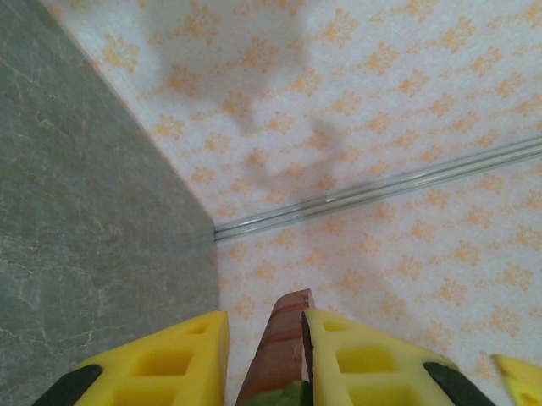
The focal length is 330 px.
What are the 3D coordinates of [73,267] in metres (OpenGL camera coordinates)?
(-0.187, -0.062, -0.319)

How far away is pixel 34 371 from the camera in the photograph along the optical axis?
0.826 ft

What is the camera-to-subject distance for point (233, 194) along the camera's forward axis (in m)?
0.77

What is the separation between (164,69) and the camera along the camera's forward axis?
0.49 metres

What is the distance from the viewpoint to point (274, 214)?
0.83m

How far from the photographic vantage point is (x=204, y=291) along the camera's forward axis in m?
0.63

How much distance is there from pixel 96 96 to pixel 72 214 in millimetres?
191

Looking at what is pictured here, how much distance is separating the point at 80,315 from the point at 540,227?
84.2 cm

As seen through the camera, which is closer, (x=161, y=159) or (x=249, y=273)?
(x=161, y=159)

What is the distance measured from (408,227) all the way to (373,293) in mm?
175

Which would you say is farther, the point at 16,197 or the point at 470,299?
the point at 470,299

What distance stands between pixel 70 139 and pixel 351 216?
0.62m

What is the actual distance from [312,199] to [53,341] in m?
0.63

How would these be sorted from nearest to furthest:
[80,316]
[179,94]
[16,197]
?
[16,197] < [80,316] < [179,94]

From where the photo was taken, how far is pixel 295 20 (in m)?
0.47

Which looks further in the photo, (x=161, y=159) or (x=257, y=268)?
(x=257, y=268)

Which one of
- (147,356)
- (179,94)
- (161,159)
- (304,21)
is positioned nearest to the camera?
(147,356)

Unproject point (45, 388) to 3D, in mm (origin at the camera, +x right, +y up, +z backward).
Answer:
(-172, -144, -257)

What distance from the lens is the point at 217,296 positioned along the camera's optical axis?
685 millimetres

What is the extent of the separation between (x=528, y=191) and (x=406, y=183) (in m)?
0.26

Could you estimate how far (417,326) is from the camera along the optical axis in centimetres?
64.9

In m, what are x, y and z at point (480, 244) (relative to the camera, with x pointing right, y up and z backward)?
(0.454, -0.087, -0.702)

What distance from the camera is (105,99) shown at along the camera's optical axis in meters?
0.46
